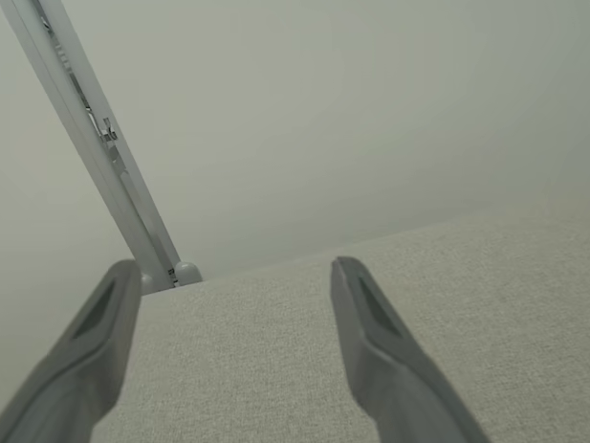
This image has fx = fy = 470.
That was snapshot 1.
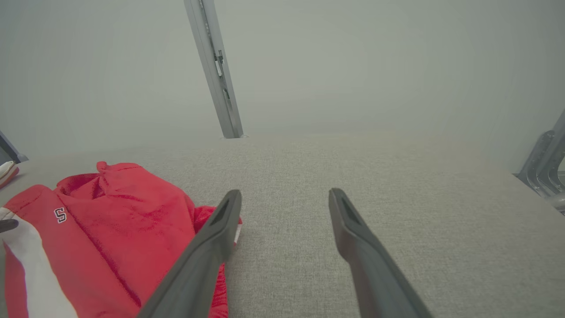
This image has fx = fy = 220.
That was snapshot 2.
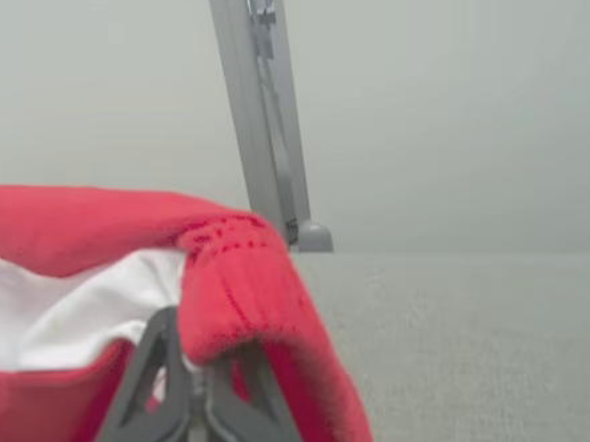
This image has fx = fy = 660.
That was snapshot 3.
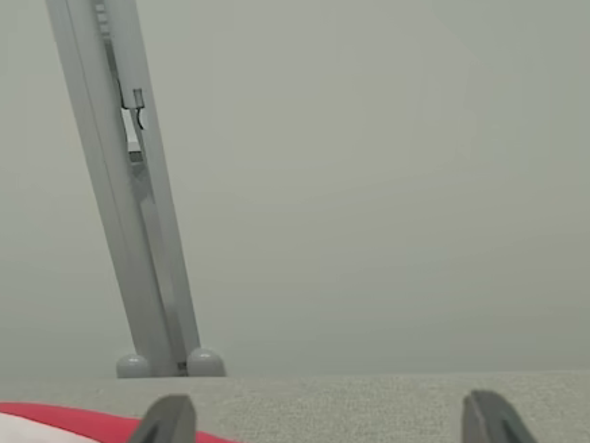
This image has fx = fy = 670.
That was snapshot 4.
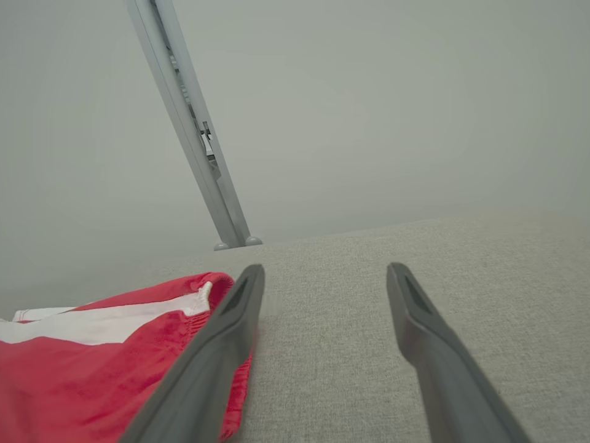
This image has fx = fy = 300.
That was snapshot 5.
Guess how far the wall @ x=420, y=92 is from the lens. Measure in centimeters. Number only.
54.0
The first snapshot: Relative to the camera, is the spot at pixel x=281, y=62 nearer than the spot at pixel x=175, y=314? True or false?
false
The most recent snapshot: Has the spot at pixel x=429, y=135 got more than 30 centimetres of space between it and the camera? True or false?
true
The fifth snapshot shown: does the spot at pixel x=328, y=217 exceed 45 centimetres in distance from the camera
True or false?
true
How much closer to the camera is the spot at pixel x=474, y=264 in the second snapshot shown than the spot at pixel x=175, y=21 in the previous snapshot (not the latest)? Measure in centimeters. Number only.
42.9
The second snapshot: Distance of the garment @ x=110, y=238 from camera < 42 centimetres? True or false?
true
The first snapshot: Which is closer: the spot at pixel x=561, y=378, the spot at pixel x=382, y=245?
spot at pixel x=561, y=378
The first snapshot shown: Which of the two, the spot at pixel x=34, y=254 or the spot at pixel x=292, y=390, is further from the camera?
spot at pixel x=34, y=254
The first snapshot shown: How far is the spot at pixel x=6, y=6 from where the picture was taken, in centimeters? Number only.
57.0
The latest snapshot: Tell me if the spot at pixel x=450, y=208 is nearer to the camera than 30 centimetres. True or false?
false
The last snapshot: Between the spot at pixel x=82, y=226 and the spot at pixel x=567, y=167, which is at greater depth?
spot at pixel x=82, y=226
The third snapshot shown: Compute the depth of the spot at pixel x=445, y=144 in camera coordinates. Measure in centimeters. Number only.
71.2
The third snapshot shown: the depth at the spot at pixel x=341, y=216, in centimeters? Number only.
79.1
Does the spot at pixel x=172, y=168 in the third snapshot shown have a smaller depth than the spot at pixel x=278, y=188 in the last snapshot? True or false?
false
